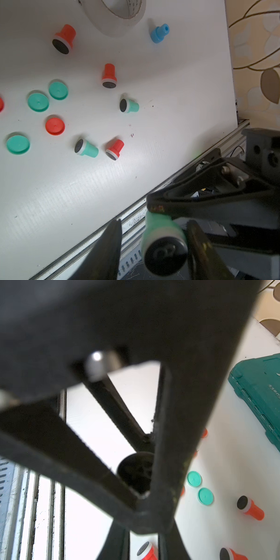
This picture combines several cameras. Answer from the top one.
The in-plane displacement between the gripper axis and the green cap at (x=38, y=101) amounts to 0.17 m to the left and 0.03 m up.
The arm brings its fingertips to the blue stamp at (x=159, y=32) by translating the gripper 0.01 m to the right, 0.13 m up and 0.31 m forward.
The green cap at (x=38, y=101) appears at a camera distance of 0.23 m.
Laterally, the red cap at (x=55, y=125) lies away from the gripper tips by 0.16 m to the left.
